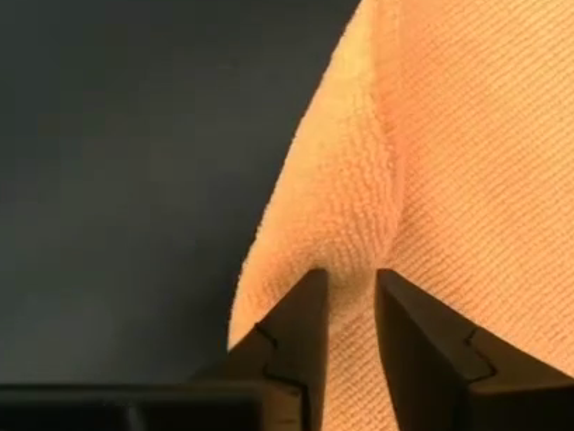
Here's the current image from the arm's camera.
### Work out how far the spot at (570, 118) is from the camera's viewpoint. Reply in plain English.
It's roughly 11.3 cm from the lens.

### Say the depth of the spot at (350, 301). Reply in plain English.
Looks like 11.1 cm.

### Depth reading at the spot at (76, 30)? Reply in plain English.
I'd estimate 12.9 cm.

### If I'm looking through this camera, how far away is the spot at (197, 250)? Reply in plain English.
Close to 12.7 cm.

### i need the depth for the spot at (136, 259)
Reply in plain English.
Estimated at 12.9 cm.

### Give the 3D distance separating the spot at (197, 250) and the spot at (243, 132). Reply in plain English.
It's about 3.5 cm.

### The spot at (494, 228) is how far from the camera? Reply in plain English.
Depth: 11.4 cm.

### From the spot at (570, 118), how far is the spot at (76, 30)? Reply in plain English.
~13.6 cm

